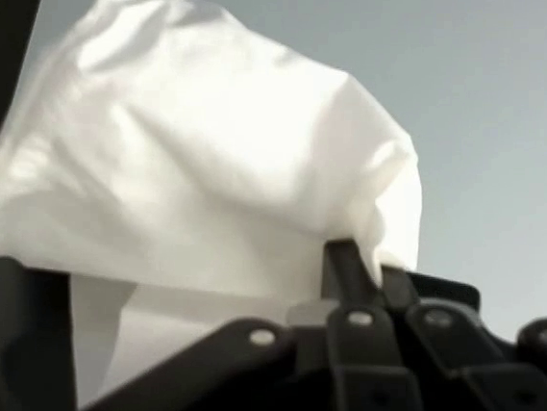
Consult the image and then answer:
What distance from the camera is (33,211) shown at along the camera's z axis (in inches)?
6.85

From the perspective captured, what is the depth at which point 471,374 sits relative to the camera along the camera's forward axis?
10.5cm

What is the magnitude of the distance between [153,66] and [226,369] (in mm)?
83

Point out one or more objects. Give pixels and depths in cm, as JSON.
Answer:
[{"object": "white crumpled napkin", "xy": [182, 148], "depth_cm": 16.5}]

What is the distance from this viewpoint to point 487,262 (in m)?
1.41

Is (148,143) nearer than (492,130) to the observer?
Yes

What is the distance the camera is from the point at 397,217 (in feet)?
0.53

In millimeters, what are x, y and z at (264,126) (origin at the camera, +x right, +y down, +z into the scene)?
(-2, -19, 167)

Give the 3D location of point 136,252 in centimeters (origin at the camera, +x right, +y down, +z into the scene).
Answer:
(-3.5, 1.2, 17.6)

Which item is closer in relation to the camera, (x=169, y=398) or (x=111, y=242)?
(x=169, y=398)

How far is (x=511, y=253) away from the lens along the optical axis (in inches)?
55.04

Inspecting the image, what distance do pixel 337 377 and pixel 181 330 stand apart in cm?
7.7

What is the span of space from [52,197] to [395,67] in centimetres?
127.5

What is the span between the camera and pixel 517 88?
134.7cm

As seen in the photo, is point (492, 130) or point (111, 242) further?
point (492, 130)

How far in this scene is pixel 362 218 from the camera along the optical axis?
0.16 m

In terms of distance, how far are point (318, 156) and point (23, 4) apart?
1.47 metres

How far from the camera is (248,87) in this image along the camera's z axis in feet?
0.56
